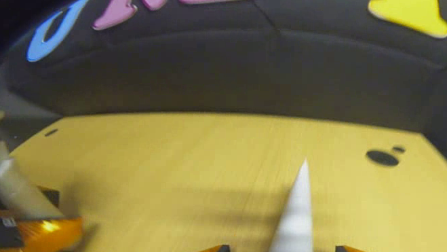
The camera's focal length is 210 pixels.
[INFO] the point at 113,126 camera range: 54.2 centimeters
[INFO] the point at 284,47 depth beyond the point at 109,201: 14.1 centimeters
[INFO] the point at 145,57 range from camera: 46.6 centimeters
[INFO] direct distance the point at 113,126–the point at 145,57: 23.6 centimeters
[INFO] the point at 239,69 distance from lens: 41.8 centimeters
